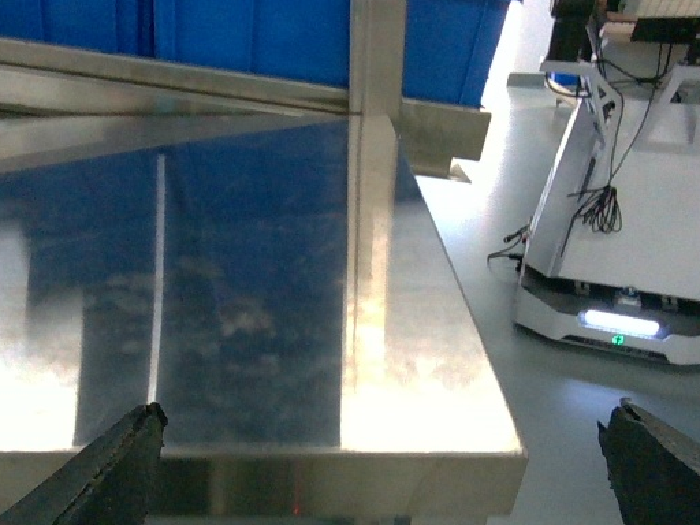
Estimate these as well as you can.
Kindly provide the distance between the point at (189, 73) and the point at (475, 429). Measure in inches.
25.4 inches
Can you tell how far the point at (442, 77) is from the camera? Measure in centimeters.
77.0 centimeters
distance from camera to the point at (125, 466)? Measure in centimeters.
8.2 centimeters
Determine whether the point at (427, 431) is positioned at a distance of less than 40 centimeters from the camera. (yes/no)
yes
